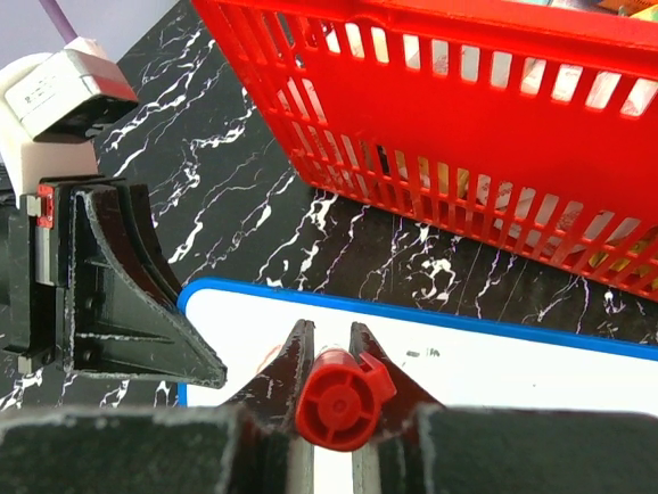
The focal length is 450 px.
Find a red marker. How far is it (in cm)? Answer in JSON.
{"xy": [345, 393], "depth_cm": 7.8}
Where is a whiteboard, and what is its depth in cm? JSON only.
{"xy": [469, 361], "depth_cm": 21.4}
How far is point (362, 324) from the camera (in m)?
0.14
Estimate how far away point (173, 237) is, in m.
0.46
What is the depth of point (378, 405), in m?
0.08
